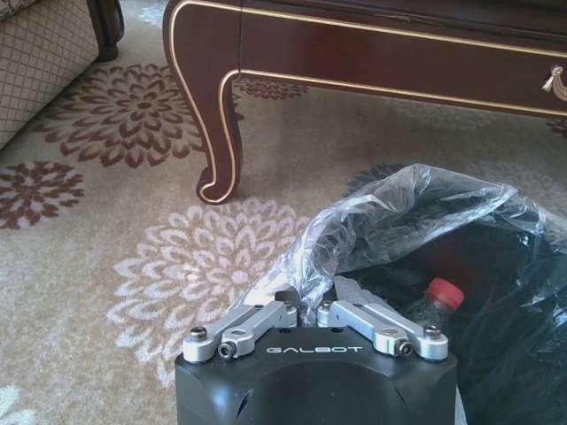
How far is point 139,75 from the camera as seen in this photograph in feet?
3.801

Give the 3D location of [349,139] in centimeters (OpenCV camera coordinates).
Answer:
(19.3, -23.3, 104.1)

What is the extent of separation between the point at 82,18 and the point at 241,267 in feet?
2.958

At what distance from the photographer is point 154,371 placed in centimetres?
52.4

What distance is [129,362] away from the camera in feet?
1.735

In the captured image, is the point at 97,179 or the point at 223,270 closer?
the point at 223,270

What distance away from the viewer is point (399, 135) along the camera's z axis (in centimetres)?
108.7

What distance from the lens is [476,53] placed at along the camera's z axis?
1.745 ft

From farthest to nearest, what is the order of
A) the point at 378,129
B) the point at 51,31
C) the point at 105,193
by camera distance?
the point at 378,129, the point at 51,31, the point at 105,193

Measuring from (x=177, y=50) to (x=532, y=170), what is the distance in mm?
1047

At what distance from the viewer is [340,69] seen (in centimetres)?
55.8

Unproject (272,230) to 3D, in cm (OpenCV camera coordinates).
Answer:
(-2.7, 2.8, 75.2)

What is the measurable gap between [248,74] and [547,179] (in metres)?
0.950

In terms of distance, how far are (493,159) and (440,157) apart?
0.573ft

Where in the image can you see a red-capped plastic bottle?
(437, 306)

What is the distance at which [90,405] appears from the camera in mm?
483

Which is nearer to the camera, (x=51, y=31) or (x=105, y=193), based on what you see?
(x=105, y=193)

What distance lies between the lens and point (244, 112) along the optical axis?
1079 mm

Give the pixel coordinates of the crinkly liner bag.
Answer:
(389,217)
